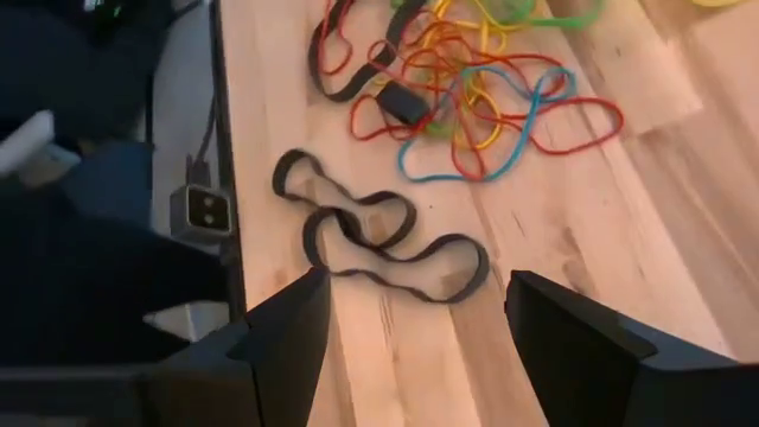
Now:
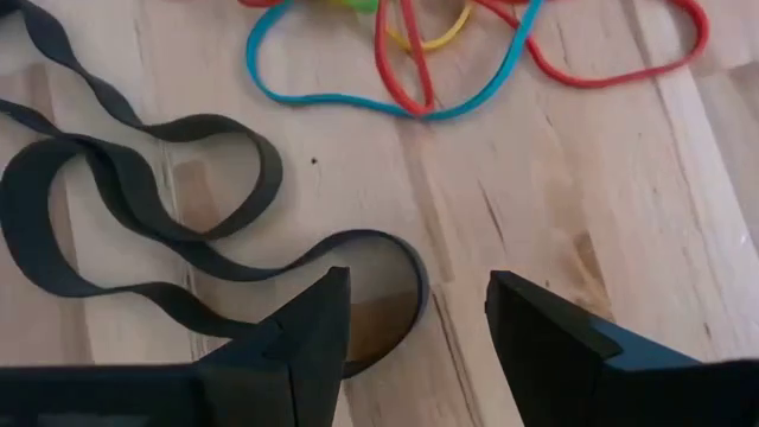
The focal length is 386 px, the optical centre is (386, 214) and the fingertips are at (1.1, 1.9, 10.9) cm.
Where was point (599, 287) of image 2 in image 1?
[577, 253]
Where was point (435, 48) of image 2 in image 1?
[485, 146]
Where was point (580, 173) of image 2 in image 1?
[562, 198]
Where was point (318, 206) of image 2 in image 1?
[433, 228]
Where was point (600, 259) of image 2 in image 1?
[576, 239]
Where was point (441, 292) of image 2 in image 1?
[495, 264]
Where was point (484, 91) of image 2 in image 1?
[508, 163]
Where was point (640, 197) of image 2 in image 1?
[597, 207]
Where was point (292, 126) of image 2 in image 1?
[419, 192]
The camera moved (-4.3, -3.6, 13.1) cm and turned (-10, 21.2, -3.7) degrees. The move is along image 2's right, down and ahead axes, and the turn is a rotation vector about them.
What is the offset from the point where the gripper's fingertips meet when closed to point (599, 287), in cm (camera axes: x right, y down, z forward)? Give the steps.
Match in image 1: (577, 253)
Lens distortion: small
Without the rotation = (577, 253) rotated by (10, -21.2, 3.7) degrees = (420, 191)
Shift in x = 420 - 599 = -179 px
Pixels from centre = 420 - 386 = 34 px
Depth = (focal length * move right - pixels from centre * move ahead) / shift = (386 * (-4.3) - 34 * 13.1) / (-179) = (-1659.8 - 445.4) / (-179) = -2105.2 / (-179) = 11.8 cm
Right of the camera = (x - centre x) * depth / focal length = (599 - 386) * 11.8 / 386 = 6.5 cm
Down from the camera = (y - centre y) * depth / focal length = (287 - 214) * 11.8 / 386 = 2.2 cm
From the fingertips = (right, down, depth) - fingertips = (6.5, 2.2, 11.8) - (1.1, 1.9, 10.9) = (5.4, 0.3, 0.9) cm
If I closed now, would that point be between the fingertips? no
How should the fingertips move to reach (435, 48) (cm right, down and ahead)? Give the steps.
Match in image 1: (485, 146)
Lens distortion: small
Without the rotation = (485, 146) rotated by (10, -21.2, 3.7) degrees = (347, 78)
Shift in x = 347 - 435 = -88 px
Pixels from centre = 347 - 386 = -39 px
Depth = (focal length * move right - pixels from centre * move ahead) / shift = (386 * (-4.3) - (-39) * 13.1) / (-88) = (-1659.8 - (-510.9)) / (-88) = -1148.9 / (-88) = 13.1 cm
Right of the camera = (x - centre x) * depth / focal length = (435 - 386) * 13.1 / 386 = 1.7 cm
Down from the camera = (y - centre y) * depth / focal length = (48 - 214) * 13.1 / 386 = -5.6 cm
From the fingertips = (right, down, depth) - fingertips = (1.7, -5.6, 13.1) - (1.1, 1.9, 10.9) = (0.6, -7.5, 2.2) cm
If I closed now, would that point be between the fingertips? no
